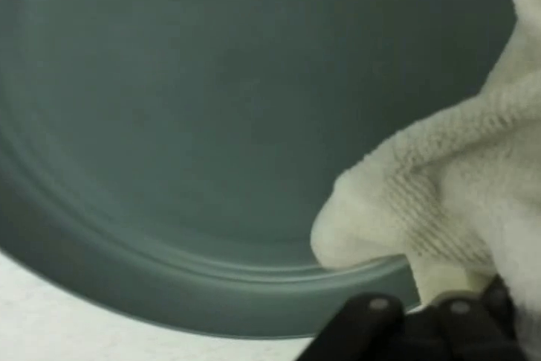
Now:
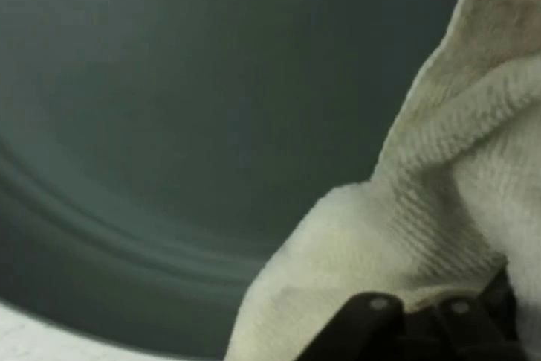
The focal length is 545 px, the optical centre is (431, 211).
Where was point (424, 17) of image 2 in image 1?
[496, 43]
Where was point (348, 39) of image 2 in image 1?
[437, 43]
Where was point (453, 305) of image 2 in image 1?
on the gripper
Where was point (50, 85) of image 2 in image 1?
[202, 10]
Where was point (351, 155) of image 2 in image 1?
[406, 126]
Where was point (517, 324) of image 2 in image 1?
on the gripper
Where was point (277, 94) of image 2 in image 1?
[370, 66]
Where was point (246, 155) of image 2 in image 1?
[328, 105]
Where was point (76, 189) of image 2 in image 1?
[186, 93]
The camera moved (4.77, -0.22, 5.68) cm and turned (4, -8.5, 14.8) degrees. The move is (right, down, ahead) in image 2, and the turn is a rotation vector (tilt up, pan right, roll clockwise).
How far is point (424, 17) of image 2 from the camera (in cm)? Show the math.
Same point in image 1: (496, 43)
Lens distortion: small
Without the rotation = (496, 43) rotated by (-4, 8.5, -14.8) degrees = (536, 59)
Parallax in x = 536 - 424 = 112 px
Pixels from centre = 536 - 431 = 105 px
Depth = (focal length · move right - pixels from centre · move ahead) / parallax = (545 · 4.77 - 105 · 5.68) / 112 = (2599.65 - 596.4) / 112 = 2003.25 / 112 = 17.9 cm
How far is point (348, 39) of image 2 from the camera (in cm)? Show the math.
Same point in image 1: (437, 43)
Lens distortion: small
Without the rotation = (437, 43) rotated by (-4, 8.5, -14.8) degrees = (479, 76)
Parallax in x = 479 - 348 = 131 px
Pixels from centre = 479 - 431 = 48 px
Depth = (focal length · move right - pixels from centre · move ahead) / parallax = (545 · 4.77 - 48 · 5.68) / 131 = (2599.65 - 272.64) / 131 = 2327.01 / 131 = 17.8 cm
